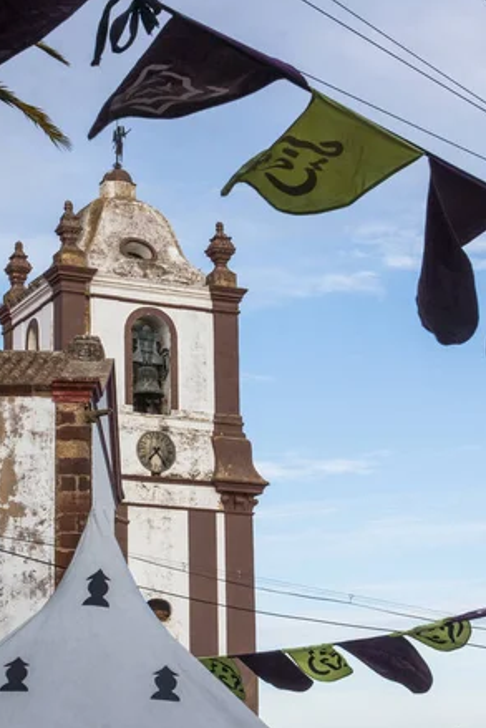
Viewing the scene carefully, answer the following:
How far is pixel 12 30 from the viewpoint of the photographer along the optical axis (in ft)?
18.2

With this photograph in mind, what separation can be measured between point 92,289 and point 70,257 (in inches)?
31.4

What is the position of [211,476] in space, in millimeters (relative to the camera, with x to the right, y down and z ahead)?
(-632, 2259, 32498)

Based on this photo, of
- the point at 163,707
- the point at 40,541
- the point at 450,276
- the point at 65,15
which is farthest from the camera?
the point at 40,541

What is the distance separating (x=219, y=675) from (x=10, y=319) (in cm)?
2403

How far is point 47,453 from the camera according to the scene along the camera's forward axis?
587 inches

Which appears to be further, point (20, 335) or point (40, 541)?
point (20, 335)

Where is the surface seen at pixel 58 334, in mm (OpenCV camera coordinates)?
(-3619, -585, 32031)

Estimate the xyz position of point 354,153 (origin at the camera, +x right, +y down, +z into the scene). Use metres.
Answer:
(0.41, -0.78, 6.02)

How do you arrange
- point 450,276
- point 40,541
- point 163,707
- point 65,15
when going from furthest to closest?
point 40,541 > point 163,707 > point 450,276 > point 65,15

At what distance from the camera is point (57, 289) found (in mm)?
32920

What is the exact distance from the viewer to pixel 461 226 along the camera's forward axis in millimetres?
6346

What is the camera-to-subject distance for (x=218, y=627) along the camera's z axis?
102ft

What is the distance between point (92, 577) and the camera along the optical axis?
9.71 meters

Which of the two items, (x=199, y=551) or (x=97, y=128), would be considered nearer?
(x=97, y=128)

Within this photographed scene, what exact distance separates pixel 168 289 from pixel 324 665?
22.5m

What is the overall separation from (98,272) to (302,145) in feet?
89.2

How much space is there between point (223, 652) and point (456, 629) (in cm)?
2038

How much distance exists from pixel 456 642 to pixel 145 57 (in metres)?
6.24

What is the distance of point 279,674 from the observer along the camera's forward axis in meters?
11.7

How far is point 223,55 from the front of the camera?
5.75 m

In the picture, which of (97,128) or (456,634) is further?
(456,634)

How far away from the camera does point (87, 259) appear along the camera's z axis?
33365 mm
